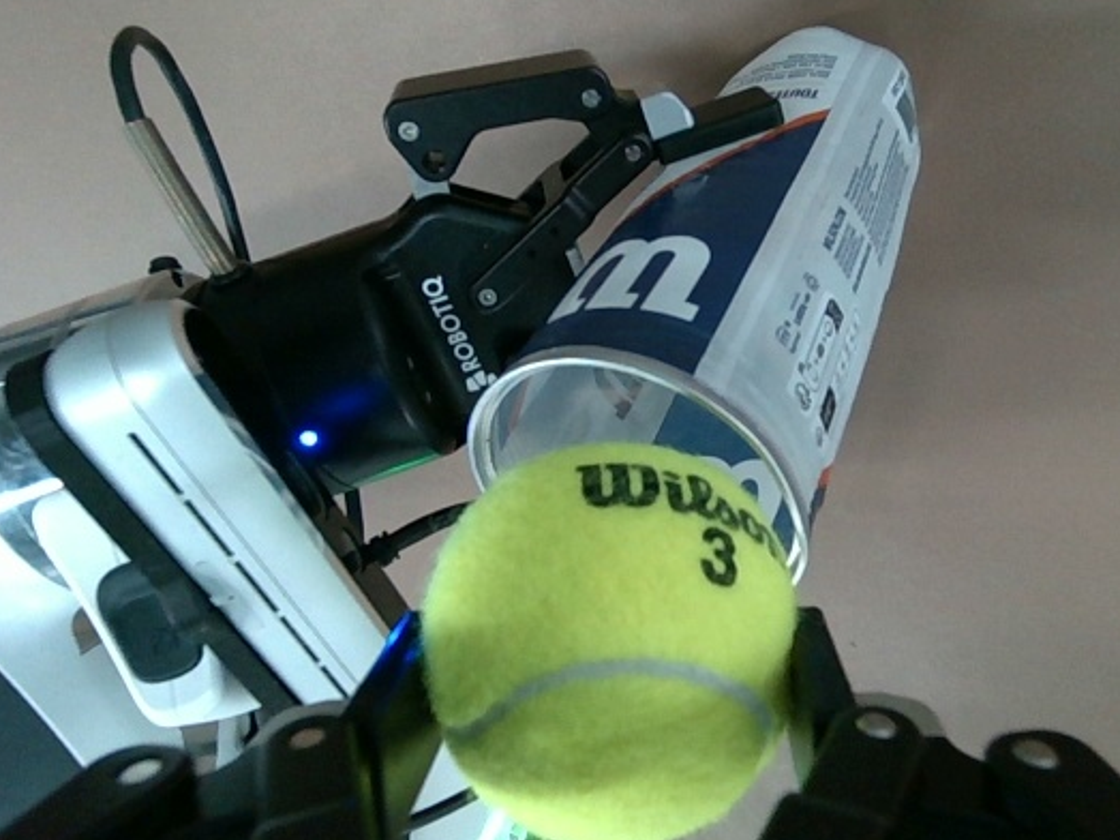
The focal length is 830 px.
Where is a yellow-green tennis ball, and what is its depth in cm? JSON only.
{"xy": [609, 624], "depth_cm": 12.3}
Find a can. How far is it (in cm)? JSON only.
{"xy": [714, 335], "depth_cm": 15.0}
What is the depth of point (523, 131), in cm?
37.7
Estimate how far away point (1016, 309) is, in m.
0.333
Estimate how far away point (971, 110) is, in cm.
29.8
